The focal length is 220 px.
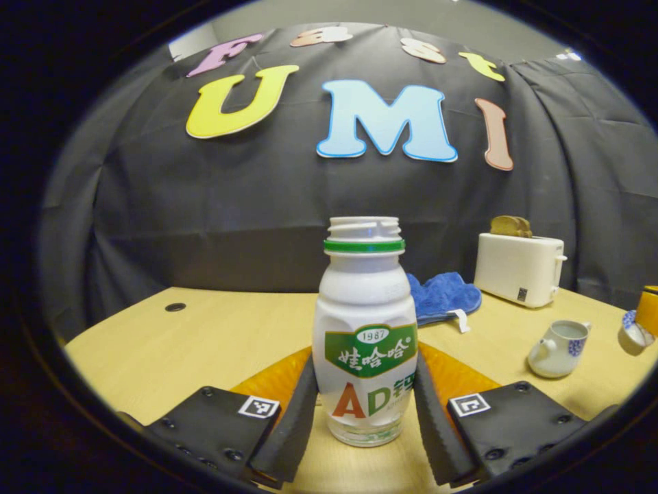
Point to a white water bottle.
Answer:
(366, 336)

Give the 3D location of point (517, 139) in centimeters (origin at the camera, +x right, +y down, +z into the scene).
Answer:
(64.2, -45.0, 46.6)

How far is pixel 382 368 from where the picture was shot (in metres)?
0.086

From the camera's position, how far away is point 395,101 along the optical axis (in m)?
0.474

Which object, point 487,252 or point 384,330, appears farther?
point 487,252

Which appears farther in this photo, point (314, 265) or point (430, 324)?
point (314, 265)

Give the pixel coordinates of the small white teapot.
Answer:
(560, 348)

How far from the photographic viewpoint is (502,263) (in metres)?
0.405

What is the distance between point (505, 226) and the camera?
414mm

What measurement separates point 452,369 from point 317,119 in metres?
0.628

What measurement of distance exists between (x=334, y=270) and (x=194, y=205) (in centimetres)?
61.9

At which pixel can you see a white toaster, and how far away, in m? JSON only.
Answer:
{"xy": [520, 267], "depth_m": 0.346}

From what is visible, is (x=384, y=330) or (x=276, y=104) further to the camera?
(x=276, y=104)

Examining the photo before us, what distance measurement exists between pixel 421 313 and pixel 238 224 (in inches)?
19.35

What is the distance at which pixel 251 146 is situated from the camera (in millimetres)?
518

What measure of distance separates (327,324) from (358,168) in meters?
0.497

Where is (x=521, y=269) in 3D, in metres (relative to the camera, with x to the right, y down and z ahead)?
(0.421, 0.056, 0.342)

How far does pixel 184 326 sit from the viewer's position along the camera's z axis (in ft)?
1.135

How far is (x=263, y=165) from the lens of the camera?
1.716 ft

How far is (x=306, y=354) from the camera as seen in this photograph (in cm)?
12.0

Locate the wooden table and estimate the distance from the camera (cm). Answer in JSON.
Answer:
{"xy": [210, 336], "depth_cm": 32.2}

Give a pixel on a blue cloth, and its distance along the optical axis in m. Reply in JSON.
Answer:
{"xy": [441, 296], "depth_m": 0.376}
